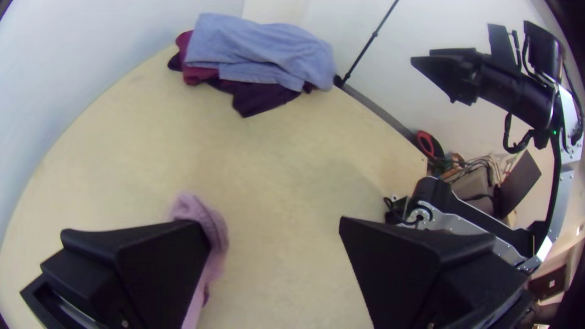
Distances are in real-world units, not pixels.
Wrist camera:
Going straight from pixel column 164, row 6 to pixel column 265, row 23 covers 71.4 centimetres.
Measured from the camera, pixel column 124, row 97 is 33.9 centimetres away.
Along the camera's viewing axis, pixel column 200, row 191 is 30.6 centimetres out.
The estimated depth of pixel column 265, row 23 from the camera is 94.5 centimetres.
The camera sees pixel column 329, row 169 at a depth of 38.5 centimetres.
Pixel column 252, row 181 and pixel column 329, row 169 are 14.8 centimetres apart.
